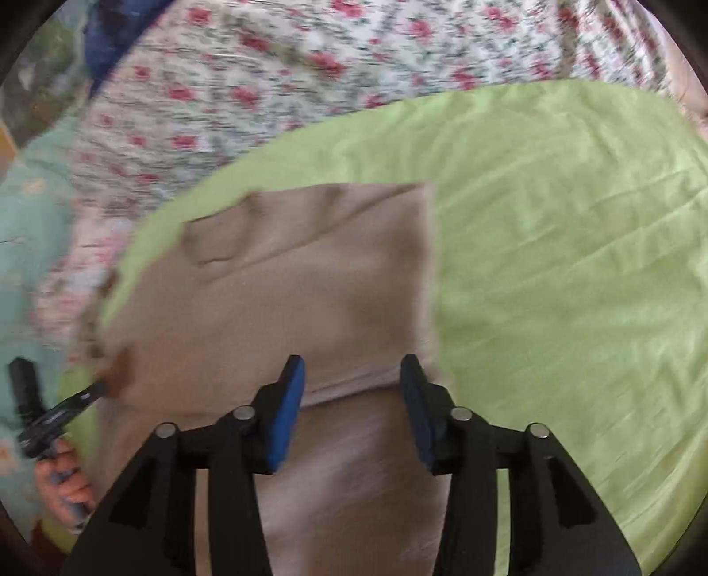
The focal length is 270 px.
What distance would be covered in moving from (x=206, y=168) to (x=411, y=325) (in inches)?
19.61

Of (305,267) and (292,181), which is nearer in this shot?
(305,267)

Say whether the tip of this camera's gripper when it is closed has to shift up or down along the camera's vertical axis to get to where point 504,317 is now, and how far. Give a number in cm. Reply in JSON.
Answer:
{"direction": "up", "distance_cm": 2.3}

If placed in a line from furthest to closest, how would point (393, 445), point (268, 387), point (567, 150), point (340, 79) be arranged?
point (340, 79) → point (567, 150) → point (393, 445) → point (268, 387)

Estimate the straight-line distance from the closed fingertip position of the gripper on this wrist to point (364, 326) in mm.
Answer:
46

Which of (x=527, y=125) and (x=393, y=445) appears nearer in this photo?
(x=393, y=445)

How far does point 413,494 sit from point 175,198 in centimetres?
60.2

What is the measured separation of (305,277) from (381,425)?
0.138 m

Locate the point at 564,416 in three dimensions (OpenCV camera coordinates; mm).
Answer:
(107, 61, 97)

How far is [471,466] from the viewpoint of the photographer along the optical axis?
5.4cm

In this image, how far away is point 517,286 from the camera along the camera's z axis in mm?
153

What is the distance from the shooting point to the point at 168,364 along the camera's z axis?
0.751 feet

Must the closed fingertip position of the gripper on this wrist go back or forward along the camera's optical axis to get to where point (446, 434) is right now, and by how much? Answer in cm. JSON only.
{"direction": "back", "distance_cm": 5.9}

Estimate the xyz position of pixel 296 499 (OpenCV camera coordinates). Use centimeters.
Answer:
(-3.3, 11.9, 12.5)

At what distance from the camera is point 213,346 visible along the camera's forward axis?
0.731 ft

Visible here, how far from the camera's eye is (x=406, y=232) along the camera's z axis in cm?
20.1

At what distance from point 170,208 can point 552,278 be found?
1.948 ft

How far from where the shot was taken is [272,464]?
2.55 inches

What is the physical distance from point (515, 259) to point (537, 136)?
15.9 cm

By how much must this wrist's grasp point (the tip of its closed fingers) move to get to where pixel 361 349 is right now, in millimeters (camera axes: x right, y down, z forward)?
(5, -5, 32)

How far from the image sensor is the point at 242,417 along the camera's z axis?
74mm

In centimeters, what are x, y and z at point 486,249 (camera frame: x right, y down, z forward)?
(9.7, -3.3, 17.8)

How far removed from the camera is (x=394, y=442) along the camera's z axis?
0.415 ft

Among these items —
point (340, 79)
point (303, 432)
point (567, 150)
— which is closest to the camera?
point (303, 432)

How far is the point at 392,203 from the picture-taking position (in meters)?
0.220
